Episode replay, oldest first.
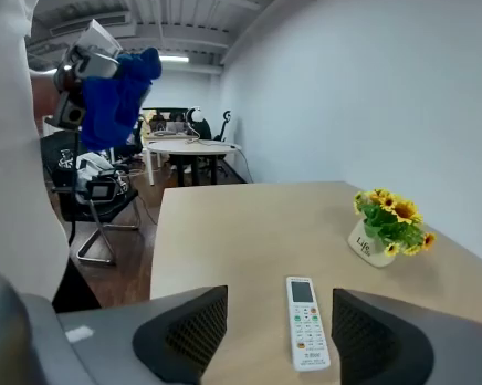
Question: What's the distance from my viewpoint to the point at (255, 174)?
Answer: About 226.1 cm.

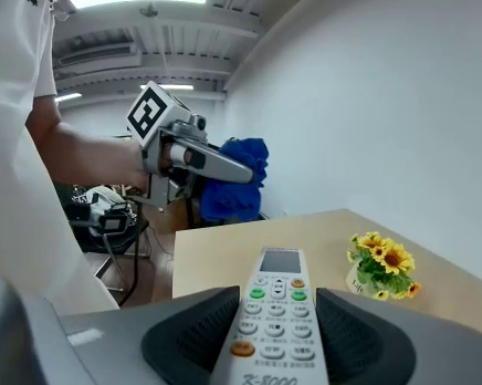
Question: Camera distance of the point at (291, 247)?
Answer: About 55.9 cm.

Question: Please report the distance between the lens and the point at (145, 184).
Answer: About 22.5 cm.

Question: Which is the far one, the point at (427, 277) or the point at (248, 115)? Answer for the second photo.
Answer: The point at (248, 115).

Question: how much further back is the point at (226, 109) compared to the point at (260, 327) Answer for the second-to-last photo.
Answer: About 344.8 cm.

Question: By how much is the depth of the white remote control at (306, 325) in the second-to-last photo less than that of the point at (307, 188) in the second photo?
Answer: 113.7 cm.

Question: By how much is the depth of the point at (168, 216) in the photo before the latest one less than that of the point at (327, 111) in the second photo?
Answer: 56.5 cm.

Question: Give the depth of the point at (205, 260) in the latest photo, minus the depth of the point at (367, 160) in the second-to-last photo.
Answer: -23.2 cm.

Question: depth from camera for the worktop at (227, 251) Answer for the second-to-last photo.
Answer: About 34.0 cm.

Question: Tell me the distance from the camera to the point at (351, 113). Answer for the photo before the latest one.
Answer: About 81.6 cm.

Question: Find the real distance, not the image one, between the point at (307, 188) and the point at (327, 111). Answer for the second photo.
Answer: About 61.7 cm.

